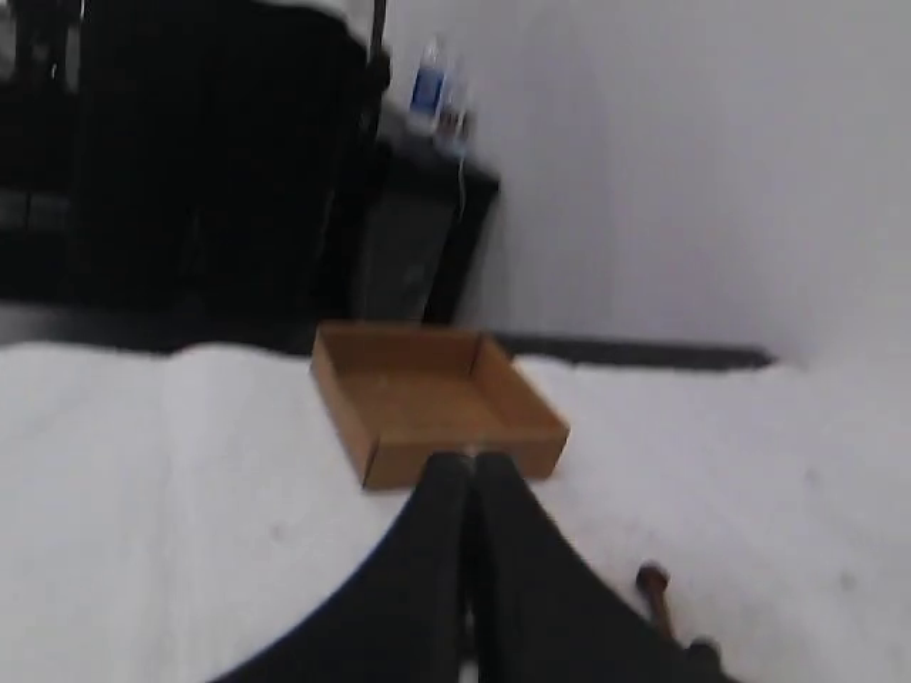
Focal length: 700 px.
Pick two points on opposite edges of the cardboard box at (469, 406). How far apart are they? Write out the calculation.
True span ≈ 17.3 cm
Edge pixels: (325, 406), (550, 406)
Span in pixels = 550 - 325 = 225 px
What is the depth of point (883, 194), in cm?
76.9
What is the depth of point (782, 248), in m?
0.888
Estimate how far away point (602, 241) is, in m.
1.224
